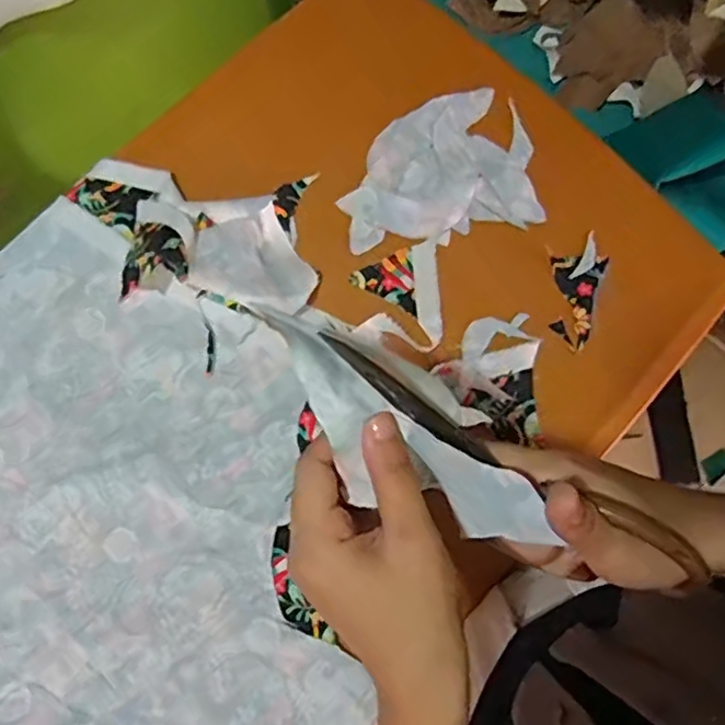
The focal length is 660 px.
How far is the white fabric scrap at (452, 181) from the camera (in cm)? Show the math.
Endpoints: (336, 202), (526, 169)
True size: about 17.1 cm
Size in the image = sqrt((526 - 336)^2 + (202 - 169)^2) = 193 px
Depth = focal length * true size / size in the image = 660 * 17.1 / 193 = 58.5 cm
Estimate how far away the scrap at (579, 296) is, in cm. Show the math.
Endpoints: (593, 230), (563, 340)
True size: about 9.7 cm
Size in the image = sqrt((593 - 563)^2 + (340 - 230)^2) = 114 px
Depth = focal length * true size / size in the image = 660 * 9.7 / 114 = 56.2 cm
